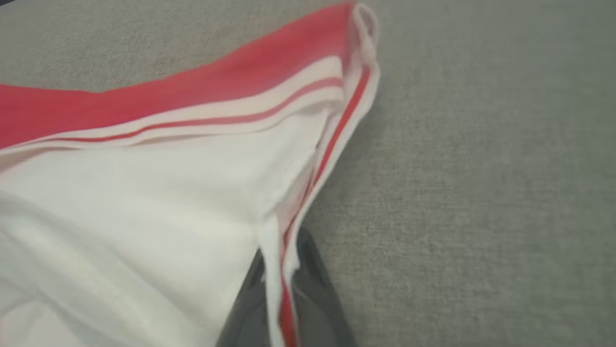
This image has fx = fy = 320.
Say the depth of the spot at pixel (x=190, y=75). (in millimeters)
139 mm.
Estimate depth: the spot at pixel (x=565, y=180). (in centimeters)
9.2 cm.
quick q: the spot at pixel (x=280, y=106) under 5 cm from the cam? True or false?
False.
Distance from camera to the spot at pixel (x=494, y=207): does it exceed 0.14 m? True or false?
False.
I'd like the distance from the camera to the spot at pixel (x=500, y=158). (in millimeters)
99 mm.
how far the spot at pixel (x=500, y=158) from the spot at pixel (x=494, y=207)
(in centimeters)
1.7 cm.
